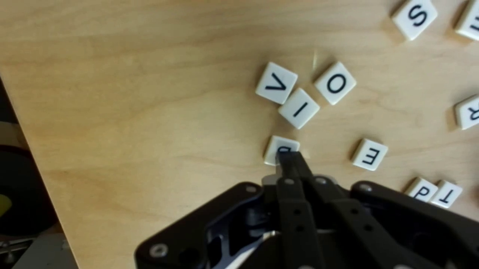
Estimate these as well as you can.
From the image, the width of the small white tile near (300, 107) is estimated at 0.018 m.
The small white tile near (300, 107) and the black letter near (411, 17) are 0.075 m apart.
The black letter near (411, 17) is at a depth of 0.148 m.
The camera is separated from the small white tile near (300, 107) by 0.159 m.
